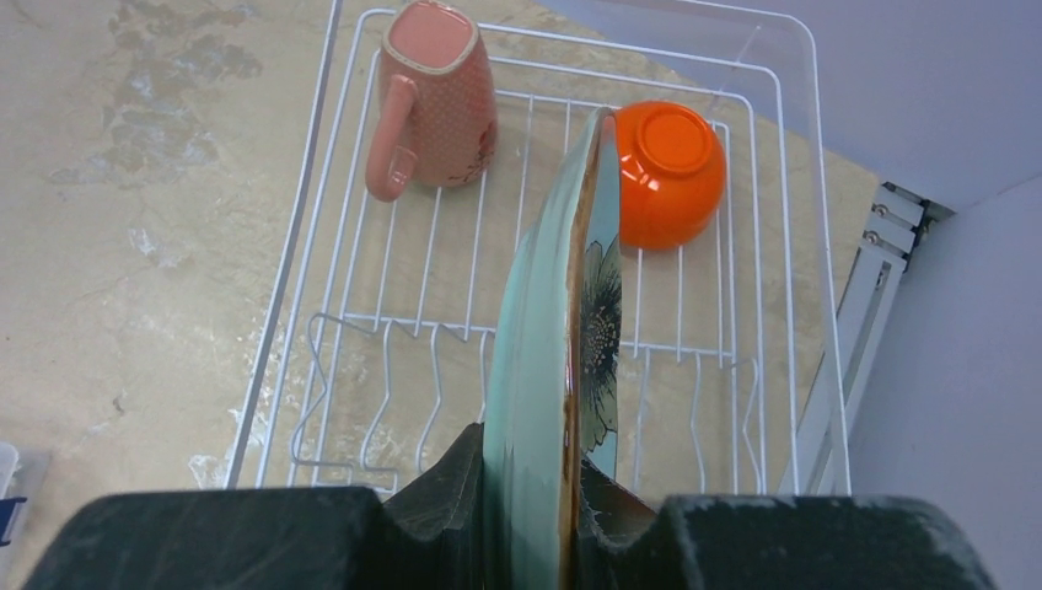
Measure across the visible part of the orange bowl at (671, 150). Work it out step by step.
Physical span ≈ 9.8 cm
Edge pixels: (669, 103), (674, 246)
Span in pixels = √((674 − 669)² + (246 − 103)²) = 143 px
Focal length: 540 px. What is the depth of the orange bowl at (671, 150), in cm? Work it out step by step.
Depth = focal length × physical span / span in pixels = 540 × 9.8 / 143 = 37.0 cm
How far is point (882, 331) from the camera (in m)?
0.448
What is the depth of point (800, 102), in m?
0.444
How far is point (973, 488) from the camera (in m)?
0.317
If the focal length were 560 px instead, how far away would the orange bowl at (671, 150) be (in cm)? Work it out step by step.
Depth = focal length × physical span / span in pixels = 560 × 9.8 / 143 = 38.4 cm
